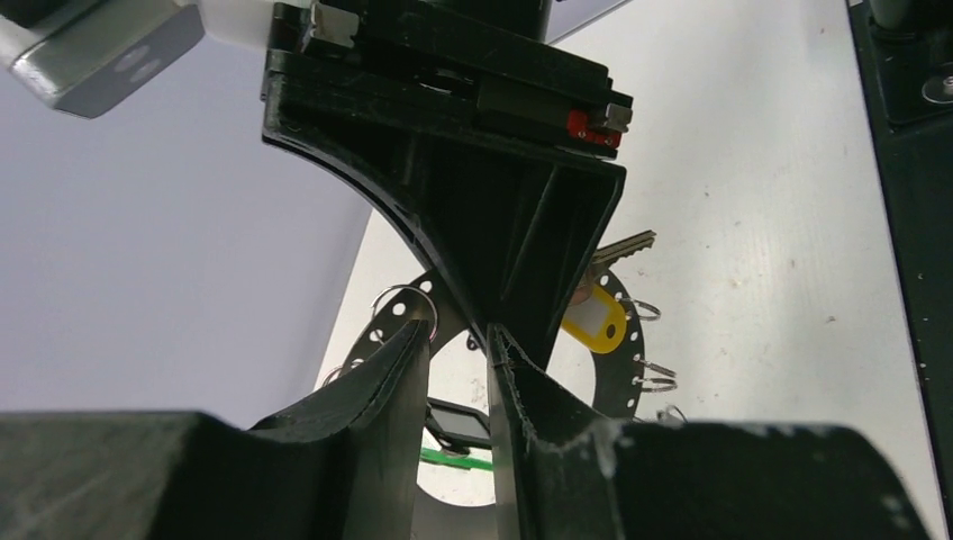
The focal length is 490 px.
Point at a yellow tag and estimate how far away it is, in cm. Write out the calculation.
Pixel: (593, 320)
Endpoints: (580, 341), (616, 301)
Apparent size = sqrt((616 - 580)^2 + (341 - 301)^2) = 54 px
Actual size: about 2.2 cm
Distance = focal length * actual size / apparent size = 490 * 2.2 / 54 = 20.0 cm
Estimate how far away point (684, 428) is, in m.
0.03
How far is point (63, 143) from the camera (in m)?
0.59
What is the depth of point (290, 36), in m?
0.11
